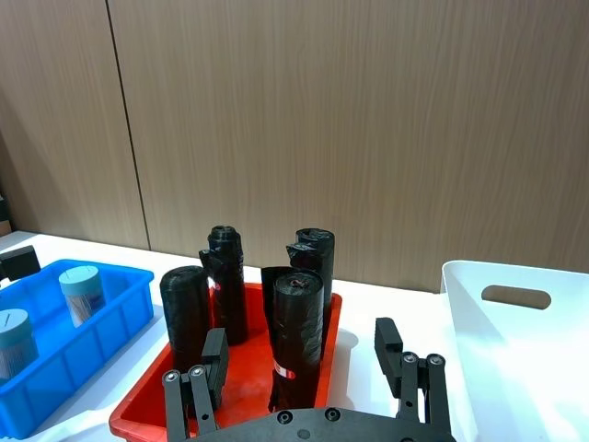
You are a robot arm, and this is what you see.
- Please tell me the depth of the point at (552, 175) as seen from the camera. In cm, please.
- About 48.8 centimetres
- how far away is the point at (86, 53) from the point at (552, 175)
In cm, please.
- About 78.0 centimetres
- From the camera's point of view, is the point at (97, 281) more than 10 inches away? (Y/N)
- Y
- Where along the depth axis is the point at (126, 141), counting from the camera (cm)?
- About 68.7 centimetres
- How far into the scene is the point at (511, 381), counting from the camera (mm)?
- About 424 millimetres
